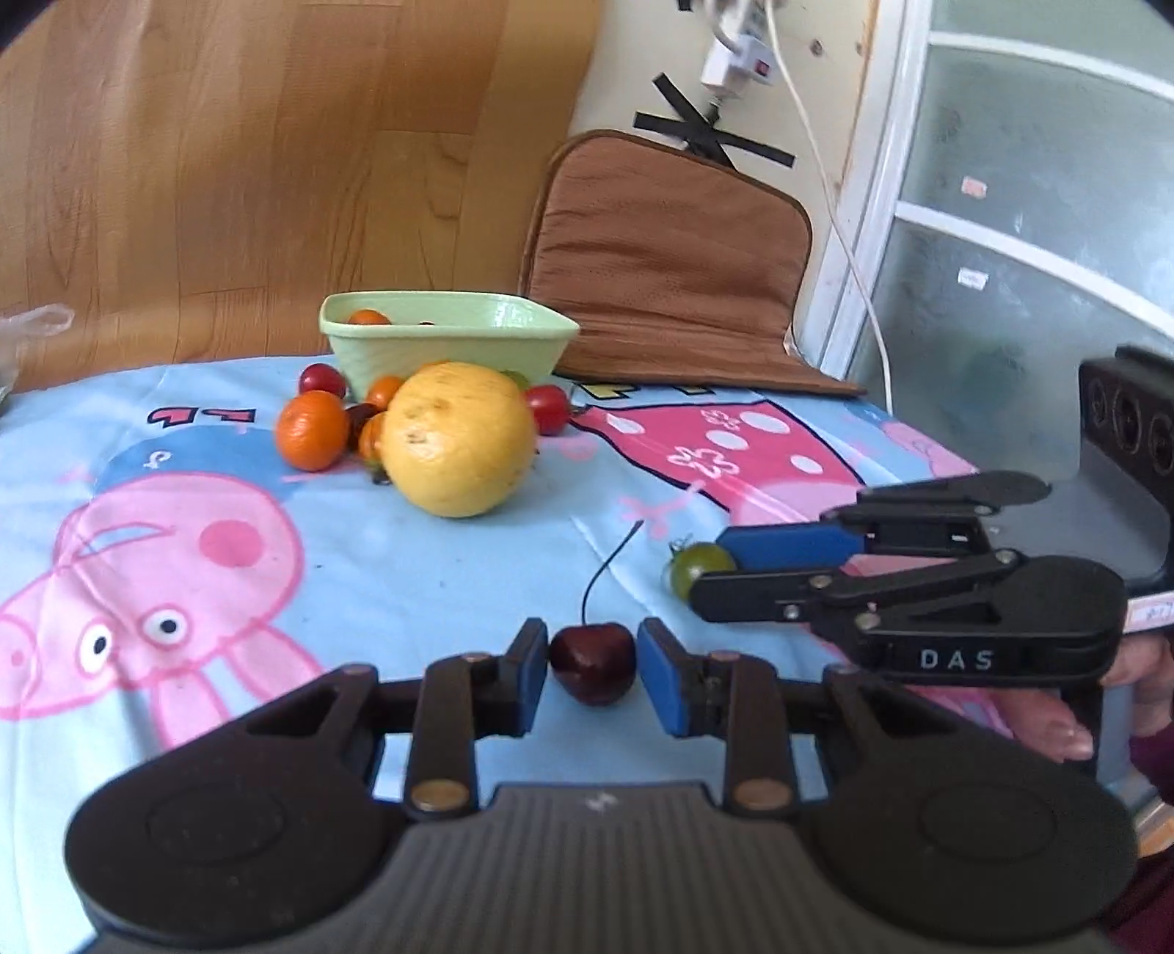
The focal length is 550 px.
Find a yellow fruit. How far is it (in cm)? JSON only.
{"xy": [458, 442], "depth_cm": 20.0}
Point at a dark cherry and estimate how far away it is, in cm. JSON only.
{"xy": [593, 660], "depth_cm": 14.5}
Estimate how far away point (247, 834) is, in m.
0.045
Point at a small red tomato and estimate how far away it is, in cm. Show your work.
Position in the image: (548, 402)
Endpoints: (541, 385), (560, 431)
Size in the image = sqrt((560 - 541)**2 + (431 - 385)**2) = 50 px
Physical size ~ 2.9 cm
Depth = focal length * physical size / size in the image = 550 * 2.9 / 50 = 31.9 cm
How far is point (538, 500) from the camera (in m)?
0.255
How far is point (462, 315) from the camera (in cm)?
44.9
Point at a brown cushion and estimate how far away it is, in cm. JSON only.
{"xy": [679, 260], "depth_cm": 54.7}
